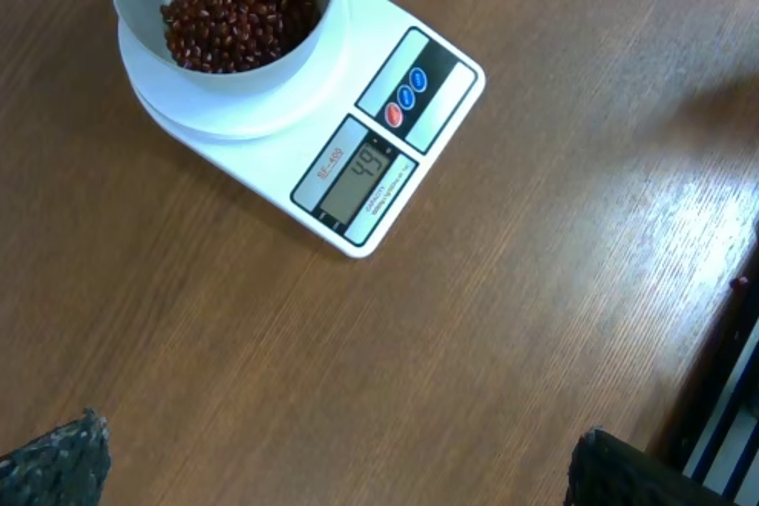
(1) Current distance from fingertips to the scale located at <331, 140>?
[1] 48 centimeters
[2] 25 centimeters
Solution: 2
